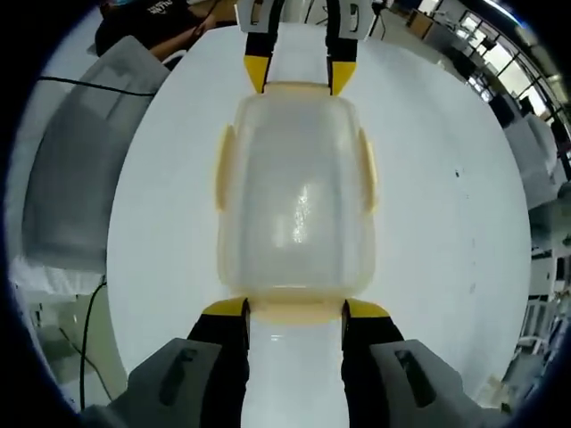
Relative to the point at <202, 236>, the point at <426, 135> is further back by 5.7 cm.
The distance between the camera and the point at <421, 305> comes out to 19.4 cm.
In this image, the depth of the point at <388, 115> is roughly 25.6 cm.
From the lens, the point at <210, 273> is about 19.1 cm away.
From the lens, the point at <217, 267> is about 19.3 cm away.
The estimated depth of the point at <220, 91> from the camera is 24.7 cm.
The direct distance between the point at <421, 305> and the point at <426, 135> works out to 28.4 cm.
